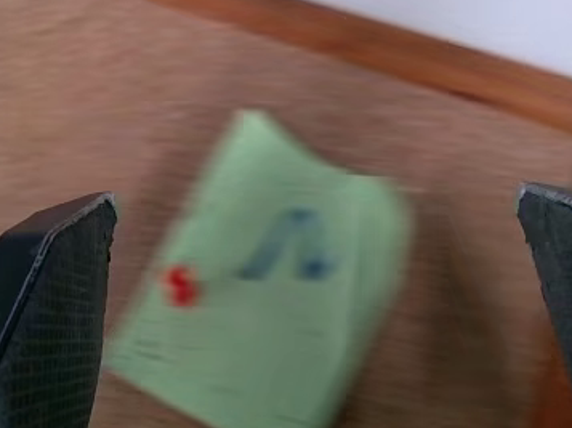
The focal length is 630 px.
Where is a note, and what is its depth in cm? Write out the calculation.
Pixel: (266, 284)
Edges: (199, 421), (337, 167)
Apparent span = √((337 − 199)² + (421 − 167)²) = 289 px
Physical span ≈ 7.2 cm
Distance from the camera = focal length × physical span / apparent span = 630 × 7.2 / 289 = 15.7 cm
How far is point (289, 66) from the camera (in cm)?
18.9
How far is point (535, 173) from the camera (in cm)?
16.2
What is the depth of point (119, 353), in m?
0.142
